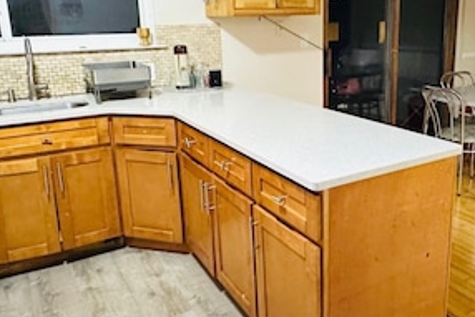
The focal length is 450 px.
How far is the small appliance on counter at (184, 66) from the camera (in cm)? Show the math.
Opposite edges: (181, 44), (184, 88)
True size ≈ 32.6 cm
Size in the image = √((184 − 181)² + (88 − 44)²) = 44 px
Depth = focal length × true size ÷ size in the image = 450 × 32.6 ÷ 44 = 333.4 cm
